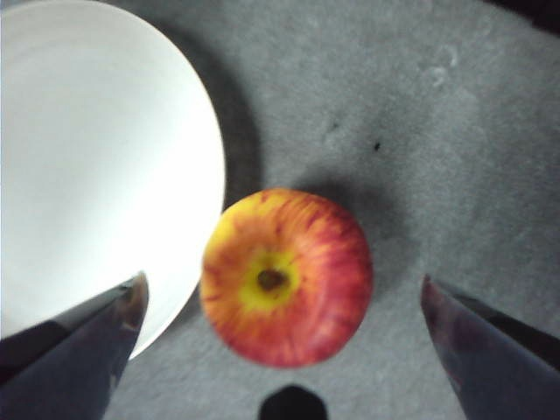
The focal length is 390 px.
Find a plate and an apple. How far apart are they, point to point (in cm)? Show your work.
Plate: at (114, 170), depth: about 22.6 cm
Apple: at (286, 280), depth: about 14.4 cm
Gap across the image: about 11.0 cm
Depth gap = 22.6 - 14.4 = 8.2 cm
Straight-line distance = sqrt(gap across the image^2 + depth gap^2) = sqrt(11.0^2 + 8.2^2) = 13.7 cm
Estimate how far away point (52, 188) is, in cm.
23.2
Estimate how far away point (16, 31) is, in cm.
23.5
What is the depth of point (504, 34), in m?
0.20
